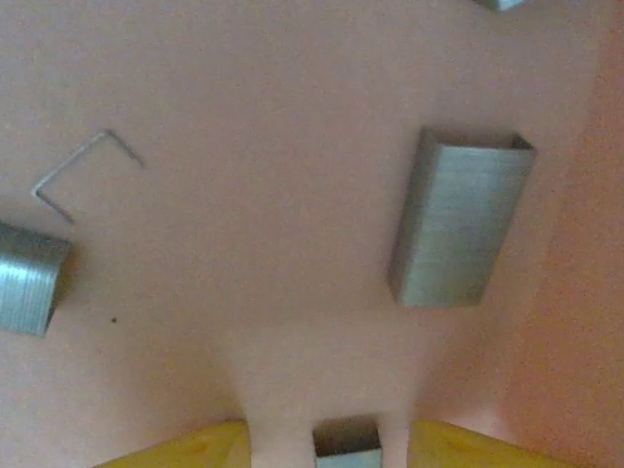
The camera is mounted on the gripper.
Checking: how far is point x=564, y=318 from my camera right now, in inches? 2.7 in
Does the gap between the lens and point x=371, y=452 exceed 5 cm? Yes
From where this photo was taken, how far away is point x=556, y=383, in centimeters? 7.3 cm
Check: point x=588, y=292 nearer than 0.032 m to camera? No
